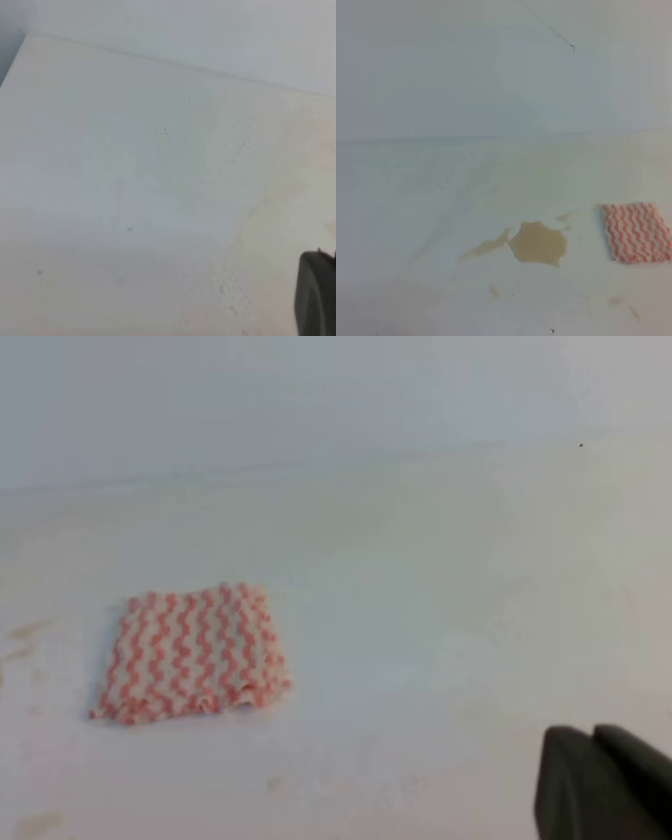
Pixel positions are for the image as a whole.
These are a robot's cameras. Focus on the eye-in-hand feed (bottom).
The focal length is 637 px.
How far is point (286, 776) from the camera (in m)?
0.311
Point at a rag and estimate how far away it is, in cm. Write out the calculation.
Pixel: (191, 649)
Edge pixels: (110, 662), (278, 639)
Size in the image = √((278 - 110)² + (662 - 639)²) = 170 px
Physical size ≈ 9.7 cm
Depth = focal length × physical size / size in the image = 637 × 9.7 / 170 = 36.3 cm
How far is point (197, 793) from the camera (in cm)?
30.4
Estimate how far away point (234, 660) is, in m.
0.364
